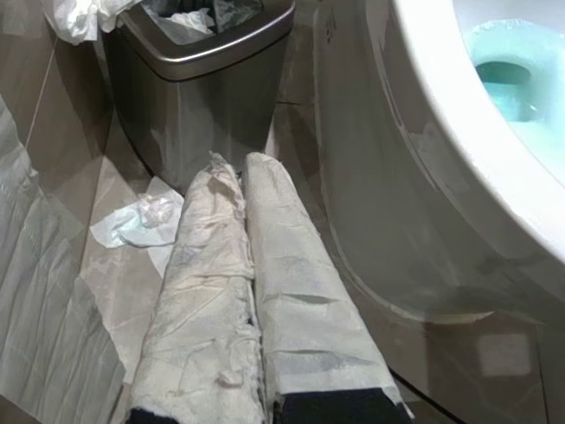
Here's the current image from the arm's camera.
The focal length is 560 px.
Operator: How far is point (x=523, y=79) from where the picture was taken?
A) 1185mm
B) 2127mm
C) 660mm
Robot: C
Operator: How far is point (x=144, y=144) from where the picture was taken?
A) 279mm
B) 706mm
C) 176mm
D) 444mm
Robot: B
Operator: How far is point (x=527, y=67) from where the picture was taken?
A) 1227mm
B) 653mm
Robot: B
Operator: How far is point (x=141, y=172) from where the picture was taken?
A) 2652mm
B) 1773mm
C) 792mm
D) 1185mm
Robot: C
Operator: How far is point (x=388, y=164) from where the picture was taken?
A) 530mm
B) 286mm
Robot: A
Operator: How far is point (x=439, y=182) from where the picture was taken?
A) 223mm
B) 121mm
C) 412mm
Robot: C
